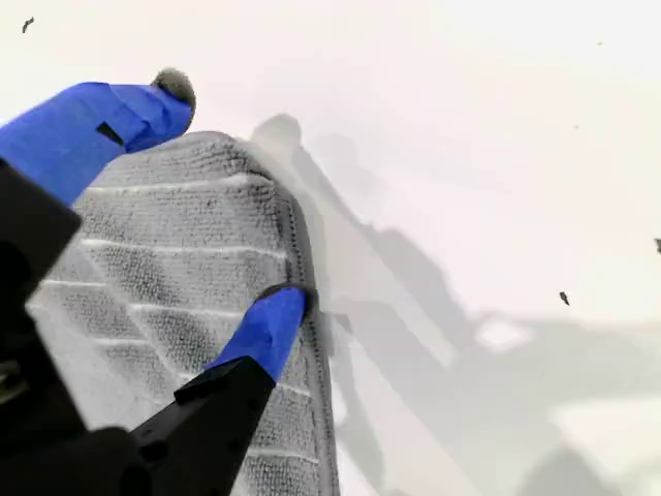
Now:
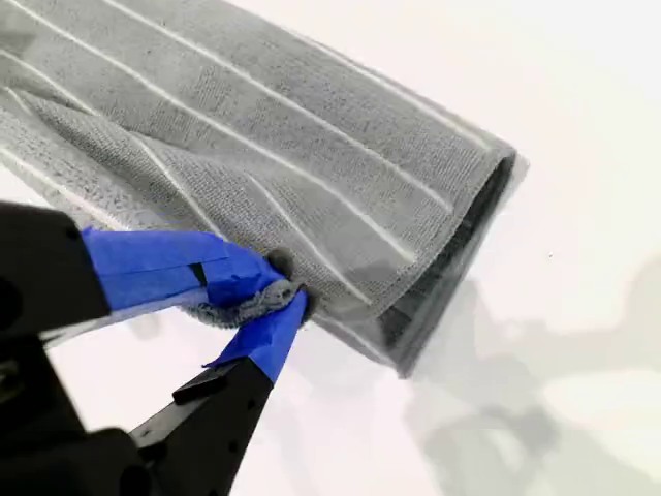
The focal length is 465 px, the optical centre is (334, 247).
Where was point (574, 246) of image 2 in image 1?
out of view
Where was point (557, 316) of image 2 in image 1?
out of view
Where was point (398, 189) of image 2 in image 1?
out of view
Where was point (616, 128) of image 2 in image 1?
out of view
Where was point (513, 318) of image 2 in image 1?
out of view
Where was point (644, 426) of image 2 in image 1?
out of view
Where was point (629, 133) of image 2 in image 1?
out of view
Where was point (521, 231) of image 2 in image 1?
out of view
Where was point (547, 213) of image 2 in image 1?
out of view
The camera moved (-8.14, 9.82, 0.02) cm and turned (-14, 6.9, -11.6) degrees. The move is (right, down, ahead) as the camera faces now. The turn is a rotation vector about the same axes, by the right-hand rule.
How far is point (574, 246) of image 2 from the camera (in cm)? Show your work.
Same point in image 1: out of view, so can't triangulate
Estimated depth ~ 17.4 cm
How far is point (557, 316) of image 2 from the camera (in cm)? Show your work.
Same point in image 1: out of view, so can't triangulate
Estimated depth ~ 17.6 cm
